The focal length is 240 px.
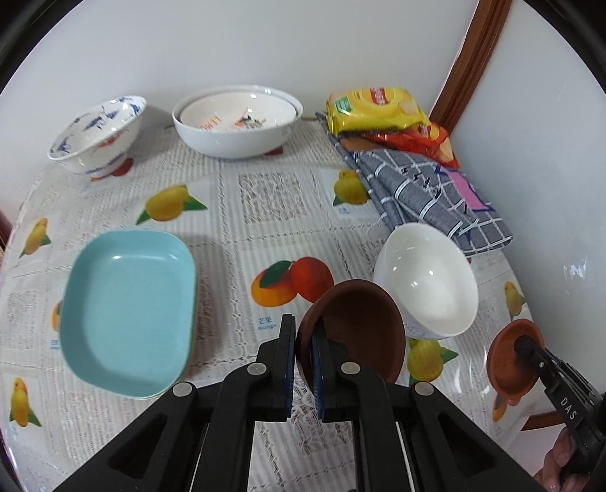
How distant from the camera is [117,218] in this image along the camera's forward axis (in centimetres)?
22.8

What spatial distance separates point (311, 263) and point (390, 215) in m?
0.124

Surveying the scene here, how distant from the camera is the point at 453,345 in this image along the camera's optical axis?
0.735 feet

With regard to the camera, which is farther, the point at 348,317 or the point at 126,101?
the point at 126,101

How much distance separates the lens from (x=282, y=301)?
22.0cm

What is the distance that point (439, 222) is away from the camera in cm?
23.8

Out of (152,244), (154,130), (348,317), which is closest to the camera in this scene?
(348,317)

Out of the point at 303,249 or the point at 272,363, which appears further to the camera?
the point at 303,249

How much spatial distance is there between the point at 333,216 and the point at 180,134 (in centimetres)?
23.2

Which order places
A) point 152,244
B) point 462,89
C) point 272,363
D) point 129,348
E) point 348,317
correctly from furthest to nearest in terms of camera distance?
point 462,89 > point 152,244 > point 129,348 > point 348,317 > point 272,363

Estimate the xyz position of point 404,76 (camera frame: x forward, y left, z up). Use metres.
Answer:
(0.424, -0.238, 0.404)

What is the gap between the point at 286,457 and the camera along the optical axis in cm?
13.9

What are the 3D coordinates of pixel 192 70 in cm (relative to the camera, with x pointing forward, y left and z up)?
(30.6, 19.2, 31.5)

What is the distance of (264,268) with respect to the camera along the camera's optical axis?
236mm

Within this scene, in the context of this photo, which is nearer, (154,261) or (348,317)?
(348,317)

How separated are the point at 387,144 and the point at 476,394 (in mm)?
437

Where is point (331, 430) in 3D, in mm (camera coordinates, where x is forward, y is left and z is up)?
(158, -25, -155)

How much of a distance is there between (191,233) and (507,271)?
0.506 metres

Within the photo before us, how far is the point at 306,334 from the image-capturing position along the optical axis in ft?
0.332

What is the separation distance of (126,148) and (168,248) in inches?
8.41

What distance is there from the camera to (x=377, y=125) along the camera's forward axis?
0.369 m

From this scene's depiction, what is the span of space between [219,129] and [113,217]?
21.8cm

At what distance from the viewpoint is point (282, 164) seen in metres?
0.329
